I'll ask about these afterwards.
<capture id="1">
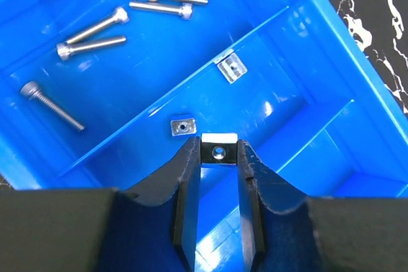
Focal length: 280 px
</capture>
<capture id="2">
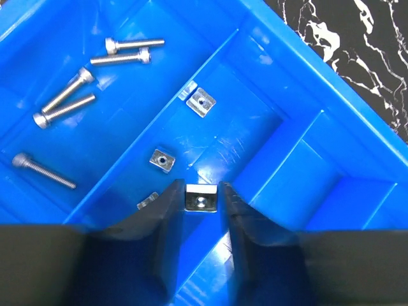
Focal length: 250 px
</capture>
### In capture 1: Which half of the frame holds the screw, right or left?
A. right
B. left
B. left

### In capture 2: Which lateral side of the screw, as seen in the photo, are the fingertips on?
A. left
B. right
B. right

